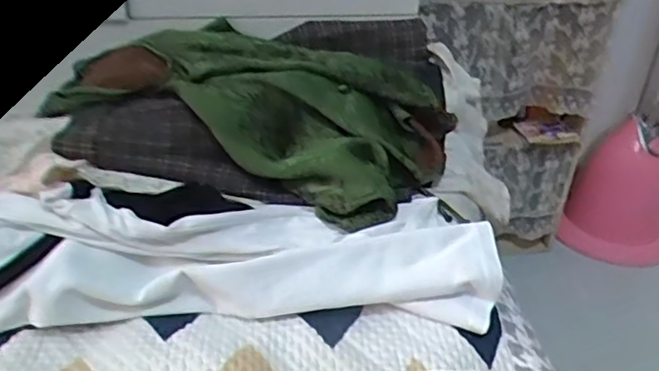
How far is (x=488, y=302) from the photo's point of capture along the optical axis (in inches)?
23.85

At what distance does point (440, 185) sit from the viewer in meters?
0.74

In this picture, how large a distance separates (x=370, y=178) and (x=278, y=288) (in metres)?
0.14

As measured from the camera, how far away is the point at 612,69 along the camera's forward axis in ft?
4.51

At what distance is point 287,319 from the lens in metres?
0.58

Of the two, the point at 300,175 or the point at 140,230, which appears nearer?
the point at 140,230

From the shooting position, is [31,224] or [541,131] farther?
[541,131]

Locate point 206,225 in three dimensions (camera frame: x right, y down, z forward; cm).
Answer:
(-11.3, 3.7, 58.6)

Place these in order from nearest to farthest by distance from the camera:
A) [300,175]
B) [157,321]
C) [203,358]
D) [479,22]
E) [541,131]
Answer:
1. [203,358]
2. [157,321]
3. [300,175]
4. [479,22]
5. [541,131]

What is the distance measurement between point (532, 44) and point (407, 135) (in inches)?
26.07

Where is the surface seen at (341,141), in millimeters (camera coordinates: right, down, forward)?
(12, -45, 659)

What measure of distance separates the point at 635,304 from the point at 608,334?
114 millimetres

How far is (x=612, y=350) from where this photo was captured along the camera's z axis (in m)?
1.64

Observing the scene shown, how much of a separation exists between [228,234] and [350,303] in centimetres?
12.9

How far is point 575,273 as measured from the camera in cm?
165.6

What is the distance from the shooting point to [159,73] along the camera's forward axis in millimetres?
747

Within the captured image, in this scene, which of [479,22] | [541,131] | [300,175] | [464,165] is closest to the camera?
[300,175]

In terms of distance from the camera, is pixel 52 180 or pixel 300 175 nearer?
pixel 52 180

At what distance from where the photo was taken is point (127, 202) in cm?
59.9

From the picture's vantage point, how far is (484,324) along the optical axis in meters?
0.60

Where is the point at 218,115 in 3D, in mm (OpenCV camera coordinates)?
(-120, -76, 687)

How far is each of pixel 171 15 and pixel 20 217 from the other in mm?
373

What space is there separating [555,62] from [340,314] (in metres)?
0.96
